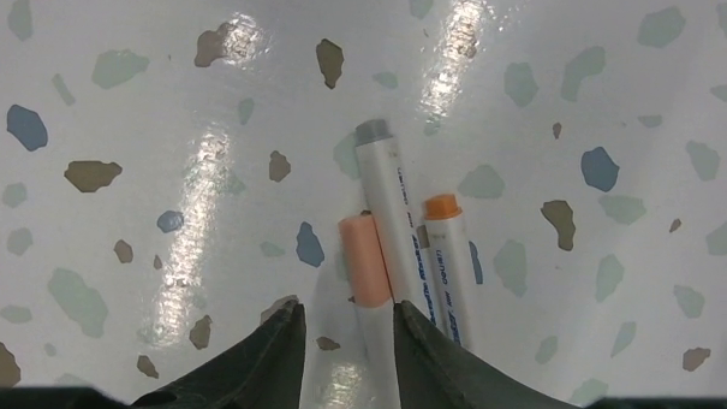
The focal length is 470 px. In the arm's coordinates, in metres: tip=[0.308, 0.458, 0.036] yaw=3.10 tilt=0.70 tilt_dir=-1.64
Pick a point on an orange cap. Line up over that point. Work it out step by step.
Orange cap: pixel (362, 252)
Where the gripper would land: (346, 293)
Gap right in the image ≈ 0.005 m
Gap up in the image ≈ 0.016 m
Image right, in the arm's axes = (cos(yaw), sin(yaw)) = (cos(3.10), sin(3.10)) = (-0.999, 0.042)
Image up, in the arm's axes = (-sin(yaw), cos(yaw)) = (-0.042, -0.999)
Move = gap right × image right + gap up × image up = 0.005 × (-0.999, 0.042) + 0.016 × (-0.042, -0.999) = (-0.006, -0.016) m
New position = tip + move = (0.308, 0.458) + (-0.006, -0.016) = (0.302, 0.442) m
Distance to move = √((-0.006)² + (-0.016)²) = 0.017 m
Lined up to begin with (within 0.02 m)? 0.017 < 0.02, so yes
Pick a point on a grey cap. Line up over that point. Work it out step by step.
Grey cap: pixel (370, 131)
Where the gripper would land: (346, 293)
Gap right in the image ≈ 0.009 m
Gap up in the image ≈ 0.056 m
Image right, in the arm's axes = (cos(yaw), sin(yaw)) = (cos(3.10), sin(3.10)) = (-0.999, 0.042)
Image up, in the arm's axes = (-sin(yaw), cos(yaw)) = (-0.042, -0.999)
Move = gap right × image right + gap up × image up = 0.009 × (-0.999, 0.042) + 0.056 × (-0.042, -0.999) = (-0.011, -0.056) m
New position = tip + move = (0.308, 0.458) + (-0.011, -0.056) = (0.297, 0.402) m
Distance to move = √((-0.011)² + (-0.056)²) = 0.057 m
Lined up to begin with (within 0.02 m)? 0.057 ≥ 0.02, so no
